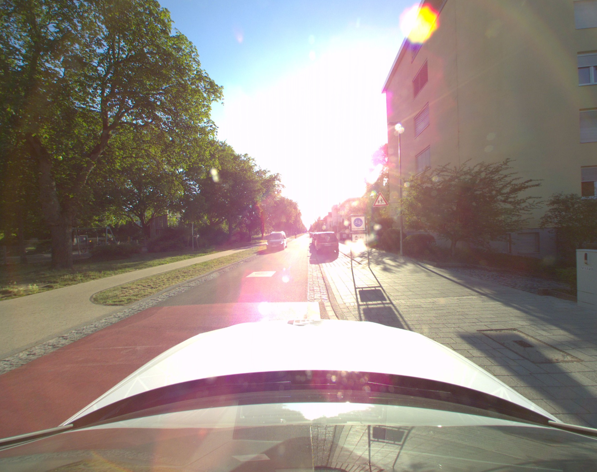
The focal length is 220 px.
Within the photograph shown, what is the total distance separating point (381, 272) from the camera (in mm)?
8094

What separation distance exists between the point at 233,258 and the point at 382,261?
972cm

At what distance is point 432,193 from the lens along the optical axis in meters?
10.3

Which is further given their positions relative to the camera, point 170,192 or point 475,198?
point 170,192

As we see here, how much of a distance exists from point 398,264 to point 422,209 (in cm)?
348

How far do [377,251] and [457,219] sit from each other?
19.2 feet

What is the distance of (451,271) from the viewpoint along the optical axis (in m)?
7.63

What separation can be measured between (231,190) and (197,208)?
26.2 feet

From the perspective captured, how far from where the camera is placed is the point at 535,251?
11.2 m

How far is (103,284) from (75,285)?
90cm

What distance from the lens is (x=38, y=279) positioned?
753cm

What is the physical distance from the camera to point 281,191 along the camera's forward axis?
43.9m

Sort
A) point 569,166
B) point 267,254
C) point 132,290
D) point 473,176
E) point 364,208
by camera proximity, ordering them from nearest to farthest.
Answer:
point 132,290, point 473,176, point 569,166, point 267,254, point 364,208

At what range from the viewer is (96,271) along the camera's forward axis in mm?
9347

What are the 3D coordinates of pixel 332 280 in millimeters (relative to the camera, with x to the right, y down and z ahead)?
(996, 1483, 7405)

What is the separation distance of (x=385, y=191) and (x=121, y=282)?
33907mm

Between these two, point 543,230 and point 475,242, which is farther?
point 543,230

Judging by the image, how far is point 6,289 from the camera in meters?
6.55

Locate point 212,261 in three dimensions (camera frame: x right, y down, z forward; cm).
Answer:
(-539, 160, 1326)

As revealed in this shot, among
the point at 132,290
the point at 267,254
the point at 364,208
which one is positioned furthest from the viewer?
the point at 364,208

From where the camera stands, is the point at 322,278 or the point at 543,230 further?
the point at 543,230

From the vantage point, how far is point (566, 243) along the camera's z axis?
8713mm

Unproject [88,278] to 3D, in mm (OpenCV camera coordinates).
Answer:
(-8122, 1635, 8460)
